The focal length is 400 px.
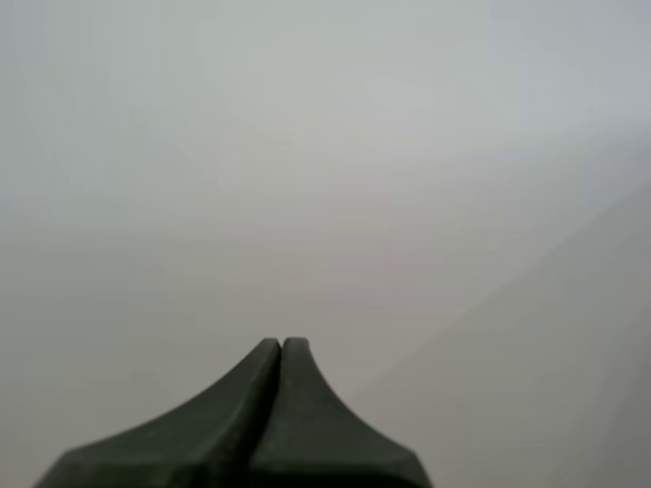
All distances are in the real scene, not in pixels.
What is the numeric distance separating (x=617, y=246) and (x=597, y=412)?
17.9 centimetres

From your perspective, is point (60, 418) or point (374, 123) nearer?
point (374, 123)

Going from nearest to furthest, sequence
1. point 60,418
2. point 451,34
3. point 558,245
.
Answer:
point 451,34, point 558,245, point 60,418

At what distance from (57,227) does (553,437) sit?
55.7 cm

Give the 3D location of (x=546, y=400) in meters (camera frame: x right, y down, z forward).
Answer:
(0.231, 0.161, 0.413)

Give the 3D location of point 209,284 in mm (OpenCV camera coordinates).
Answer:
(-118, 36, 390)

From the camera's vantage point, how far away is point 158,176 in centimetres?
37.4

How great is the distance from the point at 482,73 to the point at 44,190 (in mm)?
431

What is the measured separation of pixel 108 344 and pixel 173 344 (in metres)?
0.07

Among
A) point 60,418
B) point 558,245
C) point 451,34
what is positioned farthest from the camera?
point 60,418

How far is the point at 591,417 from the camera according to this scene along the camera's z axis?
41.6 centimetres

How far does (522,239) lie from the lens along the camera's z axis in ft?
1.26

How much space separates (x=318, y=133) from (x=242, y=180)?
3.33 inches

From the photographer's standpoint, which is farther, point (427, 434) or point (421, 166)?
point (427, 434)

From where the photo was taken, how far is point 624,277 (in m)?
0.39

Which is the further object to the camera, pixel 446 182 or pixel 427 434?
pixel 427 434

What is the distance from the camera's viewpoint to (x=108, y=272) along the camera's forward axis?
38.9 centimetres

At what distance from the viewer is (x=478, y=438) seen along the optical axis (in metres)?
0.42

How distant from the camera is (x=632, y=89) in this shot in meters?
0.36

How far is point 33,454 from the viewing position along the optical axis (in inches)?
16.64

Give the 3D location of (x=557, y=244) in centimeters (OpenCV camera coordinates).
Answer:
(22.7, -0.3, 38.6)

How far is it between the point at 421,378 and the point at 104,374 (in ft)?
1.08

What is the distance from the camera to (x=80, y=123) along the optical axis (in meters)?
0.37
